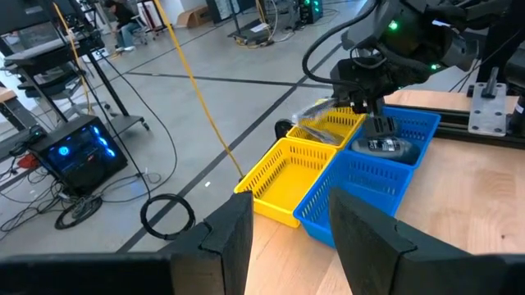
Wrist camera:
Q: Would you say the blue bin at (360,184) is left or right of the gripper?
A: right
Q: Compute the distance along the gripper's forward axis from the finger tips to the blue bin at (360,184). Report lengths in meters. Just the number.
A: 0.295
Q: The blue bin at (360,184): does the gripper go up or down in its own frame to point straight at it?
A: down
